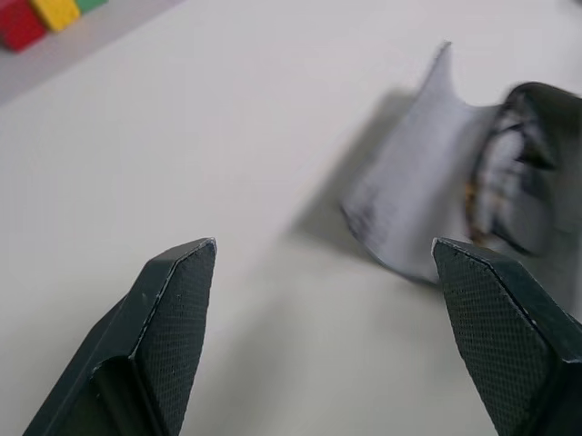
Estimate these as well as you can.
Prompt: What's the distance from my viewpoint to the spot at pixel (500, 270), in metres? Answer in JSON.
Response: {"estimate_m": 0.073}

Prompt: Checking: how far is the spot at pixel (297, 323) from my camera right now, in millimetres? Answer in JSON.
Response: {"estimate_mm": 163}

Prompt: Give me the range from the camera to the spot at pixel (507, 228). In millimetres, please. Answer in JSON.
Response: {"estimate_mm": 186}

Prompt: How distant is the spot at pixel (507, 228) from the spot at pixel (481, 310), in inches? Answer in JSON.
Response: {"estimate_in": 5.2}

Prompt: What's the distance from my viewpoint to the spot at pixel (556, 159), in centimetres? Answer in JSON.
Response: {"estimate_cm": 18.8}

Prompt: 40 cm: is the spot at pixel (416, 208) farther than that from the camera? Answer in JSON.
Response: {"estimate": false}

